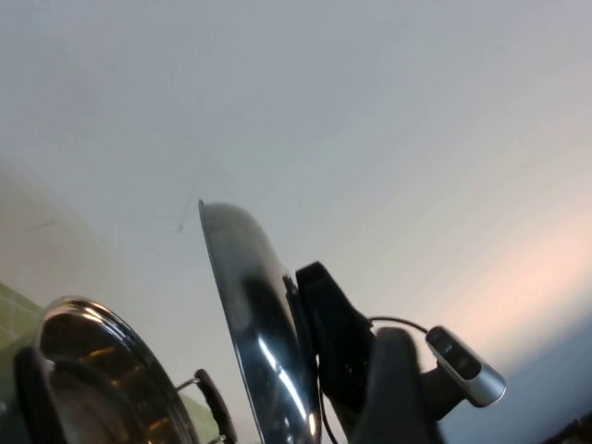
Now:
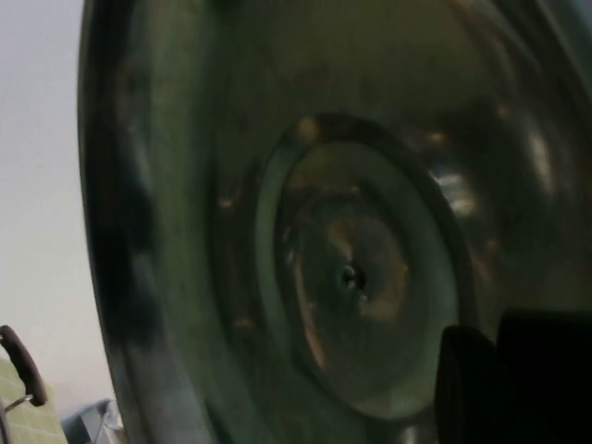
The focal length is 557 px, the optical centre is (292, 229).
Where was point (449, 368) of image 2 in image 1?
on the gripper
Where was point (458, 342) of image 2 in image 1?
on the gripper
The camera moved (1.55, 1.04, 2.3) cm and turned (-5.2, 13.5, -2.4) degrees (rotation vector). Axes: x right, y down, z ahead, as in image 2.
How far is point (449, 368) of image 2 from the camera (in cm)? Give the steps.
Match in image 1: it moves with the camera, so can't triangulate
Depth ~ 10.3 cm
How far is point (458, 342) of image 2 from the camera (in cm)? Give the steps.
Match in image 1: it moves with the camera, so can't triangulate
Depth ~ 10.3 cm
